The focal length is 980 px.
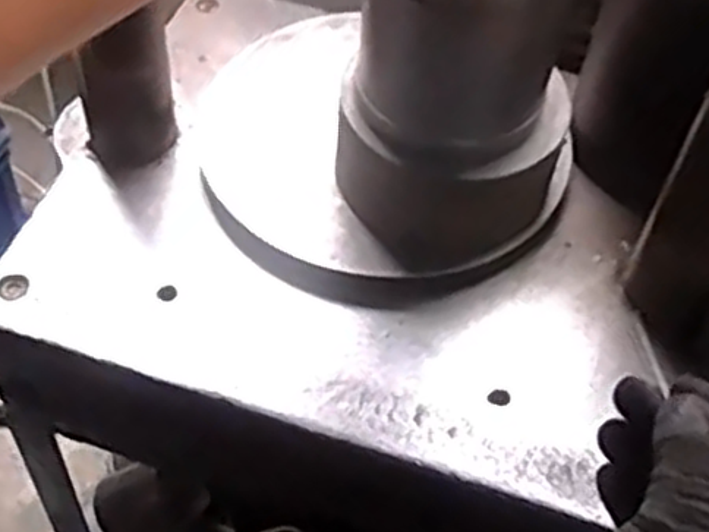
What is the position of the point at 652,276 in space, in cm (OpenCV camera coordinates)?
(19.1, 0.7, 64.2)

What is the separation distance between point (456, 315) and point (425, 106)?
239 millimetres

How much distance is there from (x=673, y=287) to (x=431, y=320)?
153mm

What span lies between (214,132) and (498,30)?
0.799 ft

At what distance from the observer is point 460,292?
25.92 inches

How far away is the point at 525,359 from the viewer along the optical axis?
628 millimetres

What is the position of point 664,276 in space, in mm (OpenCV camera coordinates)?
(196, 7, 635)

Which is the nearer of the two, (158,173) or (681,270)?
(681,270)

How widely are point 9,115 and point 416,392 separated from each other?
0.728 m

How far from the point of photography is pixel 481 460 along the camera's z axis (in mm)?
583

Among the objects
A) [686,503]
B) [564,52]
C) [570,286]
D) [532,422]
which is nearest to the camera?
[686,503]

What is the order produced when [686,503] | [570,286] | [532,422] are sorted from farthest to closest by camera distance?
[570,286]
[532,422]
[686,503]

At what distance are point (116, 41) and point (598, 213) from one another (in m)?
0.349

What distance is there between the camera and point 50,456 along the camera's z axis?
2.491 ft

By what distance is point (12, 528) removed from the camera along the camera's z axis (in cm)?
99.3

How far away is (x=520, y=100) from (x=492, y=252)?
0.654 ft

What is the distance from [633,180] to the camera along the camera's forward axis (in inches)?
27.77

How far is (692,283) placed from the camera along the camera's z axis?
619 millimetres

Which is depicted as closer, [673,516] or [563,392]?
[673,516]

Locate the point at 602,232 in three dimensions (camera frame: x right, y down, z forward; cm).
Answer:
(17.3, -2.3, 69.8)

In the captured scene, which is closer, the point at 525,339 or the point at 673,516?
the point at 673,516

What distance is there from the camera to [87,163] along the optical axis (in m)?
0.712

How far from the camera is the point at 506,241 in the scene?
0.661 m
